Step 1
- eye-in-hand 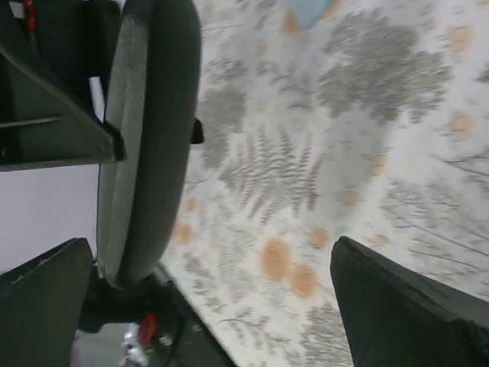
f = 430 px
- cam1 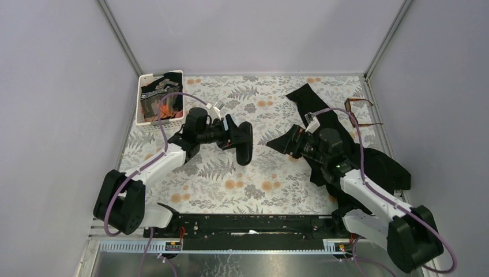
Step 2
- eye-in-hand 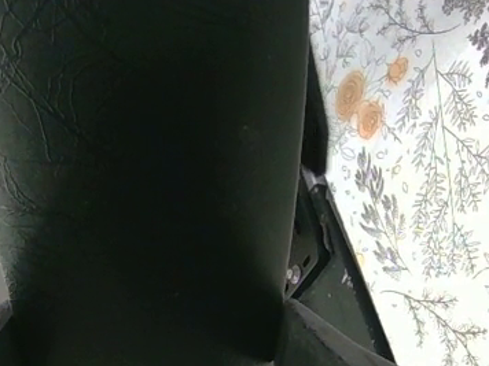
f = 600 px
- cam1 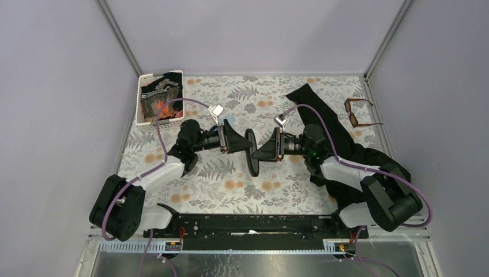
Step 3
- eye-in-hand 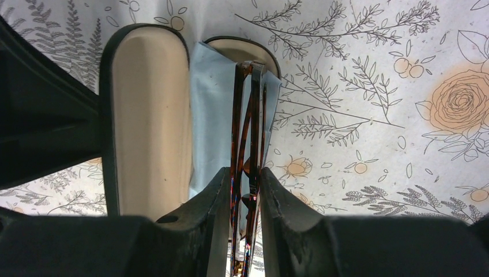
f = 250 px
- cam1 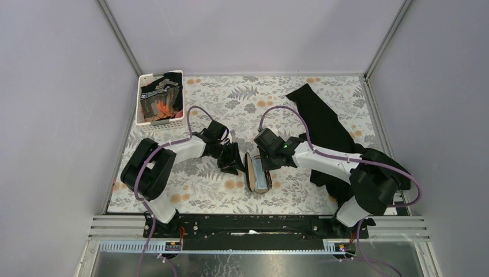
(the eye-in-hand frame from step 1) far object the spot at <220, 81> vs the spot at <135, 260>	the spot at <220, 81>
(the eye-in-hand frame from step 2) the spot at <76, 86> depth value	90 millimetres
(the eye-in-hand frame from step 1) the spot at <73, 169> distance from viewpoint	772 millimetres
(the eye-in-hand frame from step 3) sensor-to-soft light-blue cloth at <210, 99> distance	170 millimetres
